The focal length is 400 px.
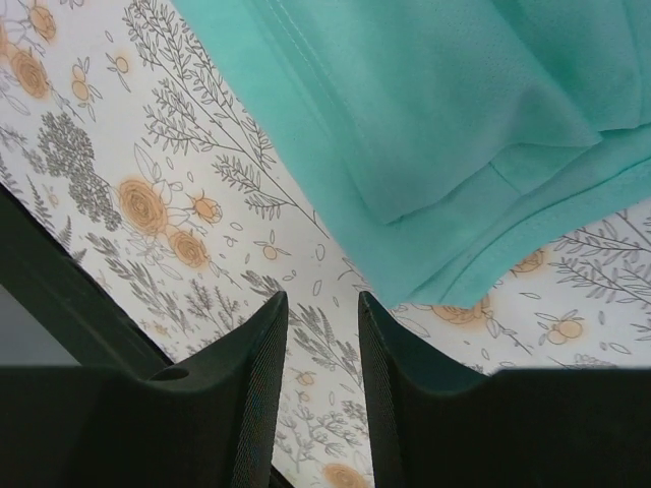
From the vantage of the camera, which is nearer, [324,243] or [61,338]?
[324,243]

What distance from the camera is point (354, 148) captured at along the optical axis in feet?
0.562

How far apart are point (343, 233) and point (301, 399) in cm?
15.1

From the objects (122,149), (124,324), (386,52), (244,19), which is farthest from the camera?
(124,324)

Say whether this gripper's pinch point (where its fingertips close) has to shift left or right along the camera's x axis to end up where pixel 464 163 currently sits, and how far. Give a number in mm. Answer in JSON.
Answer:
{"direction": "right", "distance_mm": 56}

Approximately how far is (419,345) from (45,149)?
0.987ft

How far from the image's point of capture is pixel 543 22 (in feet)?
0.430

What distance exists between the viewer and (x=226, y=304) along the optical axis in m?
0.276

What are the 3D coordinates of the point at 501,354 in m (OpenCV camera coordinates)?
(0.092, 0.055, 0.207)

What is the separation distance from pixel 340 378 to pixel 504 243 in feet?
0.469

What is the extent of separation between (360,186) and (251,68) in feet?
0.237

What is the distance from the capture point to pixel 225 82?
198 millimetres

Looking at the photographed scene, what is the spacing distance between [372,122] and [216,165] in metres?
0.103

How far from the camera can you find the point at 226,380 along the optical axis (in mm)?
69

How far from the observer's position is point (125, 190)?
10.38 inches

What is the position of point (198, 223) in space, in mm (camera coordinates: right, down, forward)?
(-80, -16, 251)

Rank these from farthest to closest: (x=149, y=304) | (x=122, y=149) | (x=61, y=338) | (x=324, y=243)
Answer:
(x=61, y=338), (x=149, y=304), (x=122, y=149), (x=324, y=243)

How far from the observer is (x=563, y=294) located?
0.180m

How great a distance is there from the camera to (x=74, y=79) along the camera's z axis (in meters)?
0.237

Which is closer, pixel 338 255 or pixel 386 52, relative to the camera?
pixel 386 52

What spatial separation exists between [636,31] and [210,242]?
22.4 centimetres

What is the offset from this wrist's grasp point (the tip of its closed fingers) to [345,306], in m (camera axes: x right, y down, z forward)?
(0.013, 0.015, 0.085)

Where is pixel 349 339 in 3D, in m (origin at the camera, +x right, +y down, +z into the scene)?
(0.014, 0.055, 0.245)

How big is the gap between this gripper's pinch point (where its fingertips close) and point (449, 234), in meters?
0.070

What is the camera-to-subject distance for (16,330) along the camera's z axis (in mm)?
441

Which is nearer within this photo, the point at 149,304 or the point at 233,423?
the point at 233,423

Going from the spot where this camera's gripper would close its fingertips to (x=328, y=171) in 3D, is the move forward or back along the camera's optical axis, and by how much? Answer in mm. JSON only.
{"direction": "forward", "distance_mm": 37}
